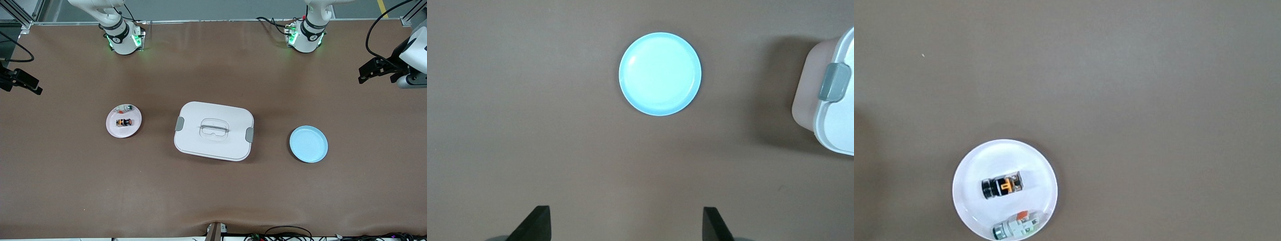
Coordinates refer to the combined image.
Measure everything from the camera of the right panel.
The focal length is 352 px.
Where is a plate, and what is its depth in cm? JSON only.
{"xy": [971, 189], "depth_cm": 62.6}
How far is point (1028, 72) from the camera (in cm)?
61.2
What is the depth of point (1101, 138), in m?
0.624
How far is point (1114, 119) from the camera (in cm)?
62.1
